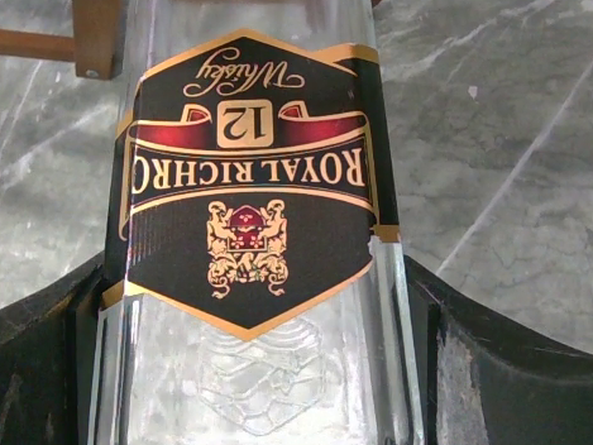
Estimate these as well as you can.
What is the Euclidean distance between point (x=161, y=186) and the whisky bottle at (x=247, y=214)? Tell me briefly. They're about 0.8 in apart.
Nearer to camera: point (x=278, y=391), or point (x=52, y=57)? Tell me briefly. Point (x=278, y=391) sits closer.
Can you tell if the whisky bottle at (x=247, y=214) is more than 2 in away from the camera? yes
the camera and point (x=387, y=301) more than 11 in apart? no
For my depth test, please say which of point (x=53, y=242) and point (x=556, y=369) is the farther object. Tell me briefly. point (x=53, y=242)
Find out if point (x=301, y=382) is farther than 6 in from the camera no
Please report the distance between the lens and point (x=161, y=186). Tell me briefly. Close to 4.5 in.
